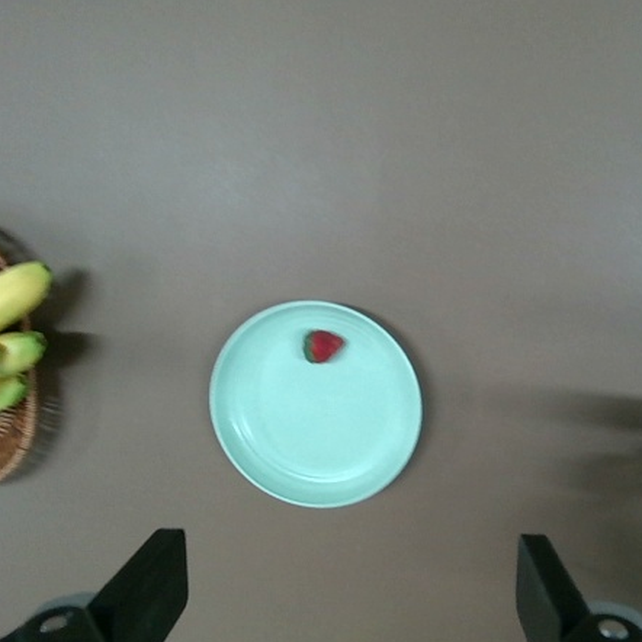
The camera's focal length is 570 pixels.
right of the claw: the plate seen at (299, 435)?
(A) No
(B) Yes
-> A
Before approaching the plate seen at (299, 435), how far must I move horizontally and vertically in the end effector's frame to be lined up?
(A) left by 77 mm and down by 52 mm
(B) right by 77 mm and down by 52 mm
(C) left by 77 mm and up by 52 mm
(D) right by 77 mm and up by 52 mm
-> A
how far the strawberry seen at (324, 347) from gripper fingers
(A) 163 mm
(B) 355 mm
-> B
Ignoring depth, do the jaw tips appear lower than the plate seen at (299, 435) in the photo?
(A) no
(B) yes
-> B
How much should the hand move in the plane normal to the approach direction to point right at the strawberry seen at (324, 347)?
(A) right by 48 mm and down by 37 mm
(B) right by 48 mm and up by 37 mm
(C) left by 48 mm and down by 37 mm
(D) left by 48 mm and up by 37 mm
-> D
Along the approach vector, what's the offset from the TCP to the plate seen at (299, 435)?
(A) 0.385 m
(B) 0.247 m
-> A
